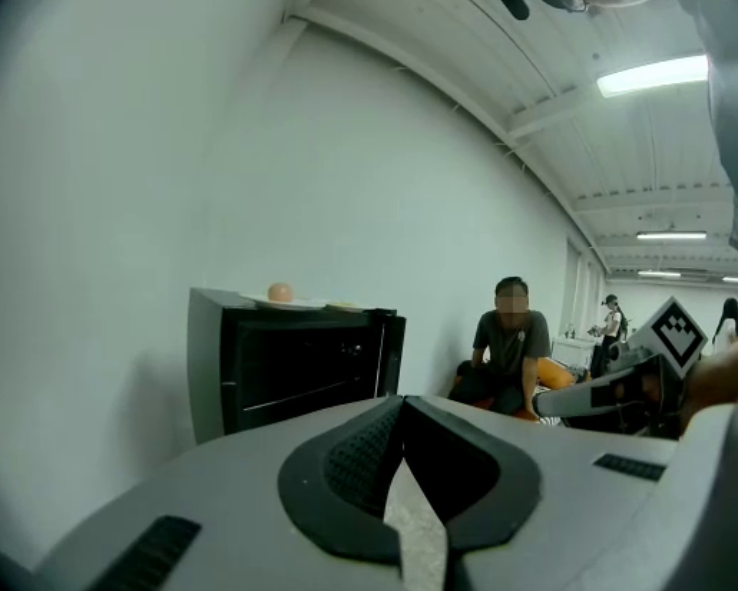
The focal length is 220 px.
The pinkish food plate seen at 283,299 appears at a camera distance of 1.2ft.
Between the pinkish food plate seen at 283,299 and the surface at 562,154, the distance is 10.2ft.
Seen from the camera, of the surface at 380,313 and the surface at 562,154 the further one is the surface at 562,154.
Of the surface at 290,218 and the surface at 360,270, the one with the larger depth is the surface at 360,270.
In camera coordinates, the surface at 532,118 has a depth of 4.2ft.
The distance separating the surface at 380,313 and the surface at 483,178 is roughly 6.0ft.
